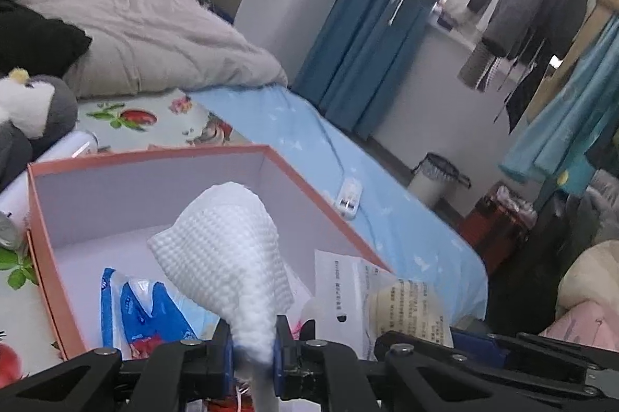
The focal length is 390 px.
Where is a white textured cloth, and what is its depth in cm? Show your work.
Pixel: (226, 250)
Opposite edges: (204, 307), (278, 242)
Size in the image = √((278 − 204)² + (307 − 242)²) = 98 px
True size ≈ 4.2 cm
Distance from the camera = focal length × true size ÷ size in the image = 390 × 4.2 ÷ 98 = 16.7 cm
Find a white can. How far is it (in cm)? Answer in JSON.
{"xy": [9, 214], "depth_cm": 35.6}
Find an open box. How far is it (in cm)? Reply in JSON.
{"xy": [150, 198], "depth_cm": 45.3}
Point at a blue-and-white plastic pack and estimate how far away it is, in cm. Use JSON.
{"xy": [142, 307], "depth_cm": 33.0}
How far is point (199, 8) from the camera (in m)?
1.114
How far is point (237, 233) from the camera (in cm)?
16.0
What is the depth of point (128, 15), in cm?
87.2
